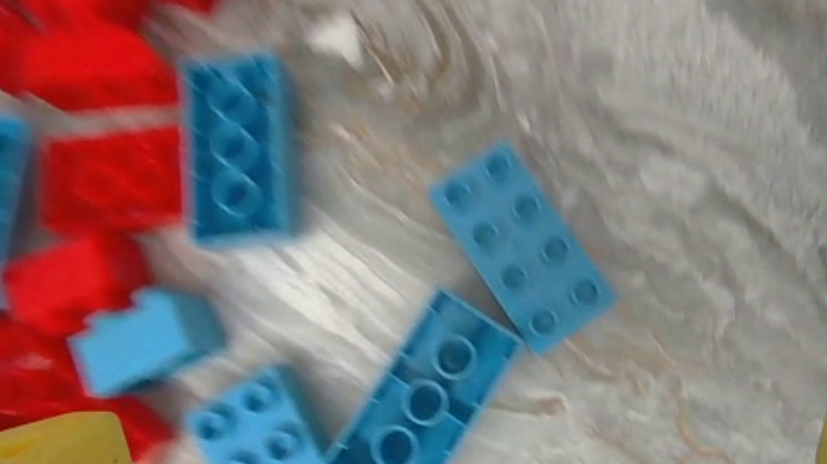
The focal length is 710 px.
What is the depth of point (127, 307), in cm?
22.3
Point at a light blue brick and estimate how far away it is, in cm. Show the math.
Position in the image: (132, 347)
Endpoints: (130, 309), (163, 375)
Size in pixels = sqrt((163 - 130)^2 + (375 - 309)^2) = 74 px
Actual size ≈ 2.2 cm
Depth = focal length * actual size / size in pixels = 710 * 2.2 / 74 = 21.1 cm
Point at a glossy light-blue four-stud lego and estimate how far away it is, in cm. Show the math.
Position in the image: (401, 441)
Endpoints: (383, 377), (466, 433)
Size in pixels = sqrt((466 - 383)^2 + (433 - 377)^2) = 100 px
Actual size ≈ 3.0 cm
Depth = focal length * actual size / size in pixels = 710 * 3.0 / 100 = 21.3 cm
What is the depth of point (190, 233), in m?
0.23
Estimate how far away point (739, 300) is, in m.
0.24
